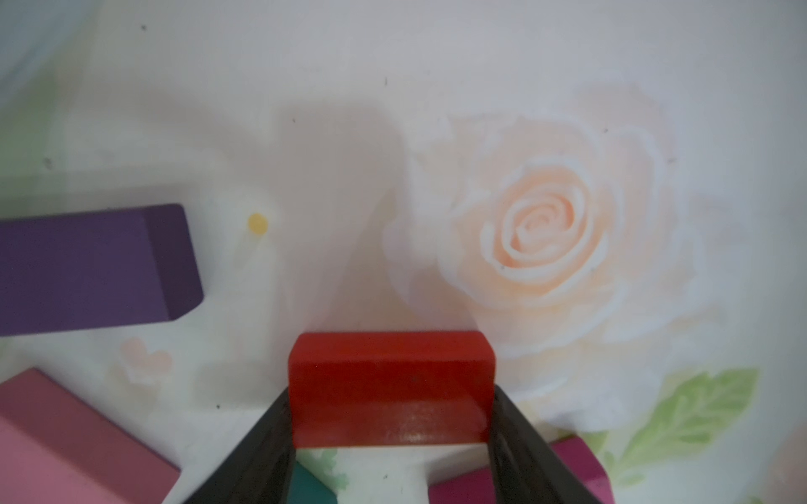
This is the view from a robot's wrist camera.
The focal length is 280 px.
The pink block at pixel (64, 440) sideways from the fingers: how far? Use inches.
4.0 to the left

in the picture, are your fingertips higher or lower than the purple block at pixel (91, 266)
lower

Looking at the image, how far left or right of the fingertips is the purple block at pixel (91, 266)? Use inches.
3.2 to the left

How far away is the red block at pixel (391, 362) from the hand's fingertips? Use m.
0.023

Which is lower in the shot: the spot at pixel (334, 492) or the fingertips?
the spot at pixel (334, 492)

